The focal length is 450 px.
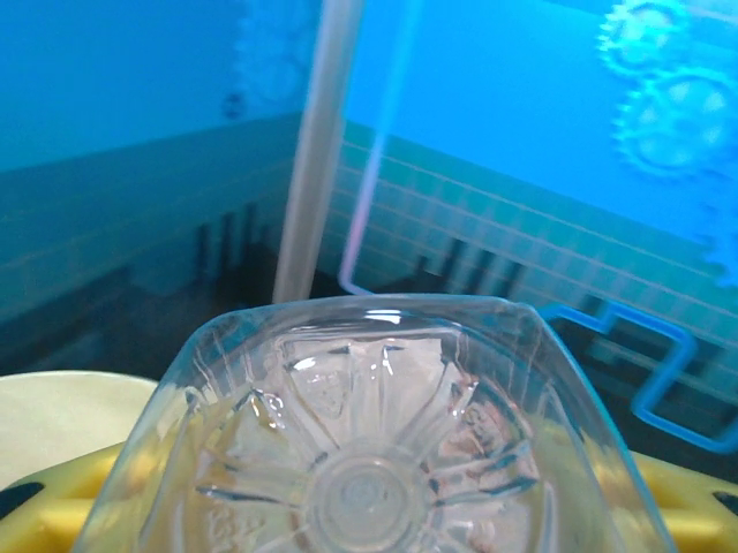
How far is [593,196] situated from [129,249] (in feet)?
1.689

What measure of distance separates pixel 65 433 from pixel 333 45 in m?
0.496

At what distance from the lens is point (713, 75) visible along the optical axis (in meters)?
0.458

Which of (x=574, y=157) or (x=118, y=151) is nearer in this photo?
(x=118, y=151)

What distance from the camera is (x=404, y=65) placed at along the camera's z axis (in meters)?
0.563

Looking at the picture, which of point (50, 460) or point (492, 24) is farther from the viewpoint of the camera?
point (492, 24)

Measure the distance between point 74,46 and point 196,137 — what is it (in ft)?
0.461

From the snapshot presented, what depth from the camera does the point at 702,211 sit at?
50.7 centimetres

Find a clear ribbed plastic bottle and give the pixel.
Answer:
(369, 461)

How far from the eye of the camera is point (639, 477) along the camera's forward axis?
0.069 metres

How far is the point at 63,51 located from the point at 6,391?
0.217 metres

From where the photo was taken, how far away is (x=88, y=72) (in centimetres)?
30.3

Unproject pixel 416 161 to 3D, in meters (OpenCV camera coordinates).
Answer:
(0.065, -0.154, 0.607)

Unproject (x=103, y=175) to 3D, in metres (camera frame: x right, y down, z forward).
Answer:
(-0.207, -0.078, 0.347)

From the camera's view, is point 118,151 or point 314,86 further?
point 314,86

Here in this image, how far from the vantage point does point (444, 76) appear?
551 mm

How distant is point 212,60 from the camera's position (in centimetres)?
40.3

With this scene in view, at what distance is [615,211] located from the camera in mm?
542
